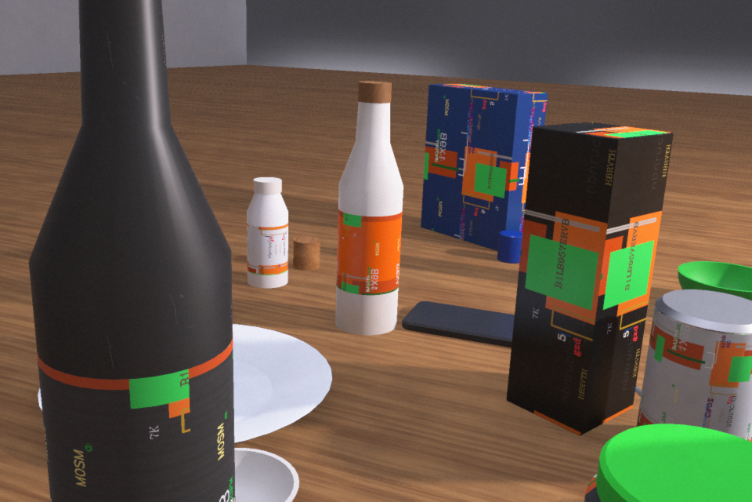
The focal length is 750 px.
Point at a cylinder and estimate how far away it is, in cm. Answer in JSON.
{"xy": [509, 246], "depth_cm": 94.7}
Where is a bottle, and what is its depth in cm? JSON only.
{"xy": [370, 221], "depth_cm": 67.8}
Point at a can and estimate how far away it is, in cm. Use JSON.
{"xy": [699, 363], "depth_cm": 47.2}
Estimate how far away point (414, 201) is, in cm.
128.0
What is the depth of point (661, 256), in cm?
101.1
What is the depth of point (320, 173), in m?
1.50
